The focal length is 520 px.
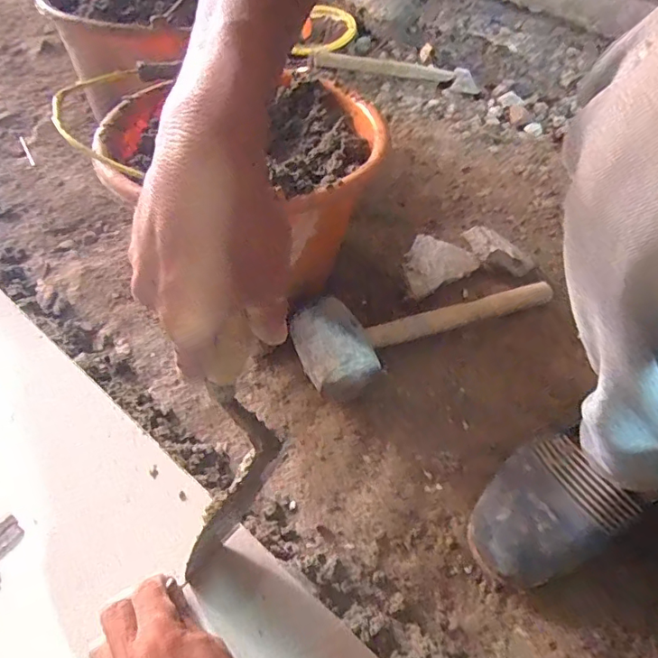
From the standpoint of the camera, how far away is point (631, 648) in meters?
0.430

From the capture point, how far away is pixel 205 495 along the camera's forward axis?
437mm

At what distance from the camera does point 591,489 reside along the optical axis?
1.463 feet

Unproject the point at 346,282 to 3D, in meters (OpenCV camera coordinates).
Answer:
(0.020, -0.060, 0.649)

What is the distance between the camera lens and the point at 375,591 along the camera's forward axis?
43.3 centimetres

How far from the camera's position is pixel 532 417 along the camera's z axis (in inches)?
21.72

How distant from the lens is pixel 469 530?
1.508 feet

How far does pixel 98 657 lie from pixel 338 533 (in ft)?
0.667

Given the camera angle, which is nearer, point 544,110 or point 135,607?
point 135,607

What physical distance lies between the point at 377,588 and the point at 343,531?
51 millimetres

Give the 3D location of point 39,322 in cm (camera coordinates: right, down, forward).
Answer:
(-31.8, -0.7, 54.3)

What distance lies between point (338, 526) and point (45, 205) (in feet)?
1.960

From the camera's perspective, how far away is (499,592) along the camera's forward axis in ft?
1.465

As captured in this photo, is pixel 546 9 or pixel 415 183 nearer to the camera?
pixel 415 183

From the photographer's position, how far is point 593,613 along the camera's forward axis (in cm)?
43.9

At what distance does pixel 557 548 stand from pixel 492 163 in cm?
61.1

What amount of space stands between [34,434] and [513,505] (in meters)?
0.426

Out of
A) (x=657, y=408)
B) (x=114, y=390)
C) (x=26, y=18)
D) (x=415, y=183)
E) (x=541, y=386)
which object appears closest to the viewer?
(x=657, y=408)

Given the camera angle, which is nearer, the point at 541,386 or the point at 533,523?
the point at 533,523

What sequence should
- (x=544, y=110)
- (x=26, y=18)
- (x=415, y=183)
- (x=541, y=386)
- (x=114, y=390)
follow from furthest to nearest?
1. (x=26, y=18)
2. (x=544, y=110)
3. (x=415, y=183)
4. (x=541, y=386)
5. (x=114, y=390)

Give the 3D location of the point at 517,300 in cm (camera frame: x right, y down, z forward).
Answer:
(21.6, -3.5, 61.0)

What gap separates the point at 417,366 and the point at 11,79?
98.5 centimetres

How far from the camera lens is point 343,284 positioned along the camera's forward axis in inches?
25.47
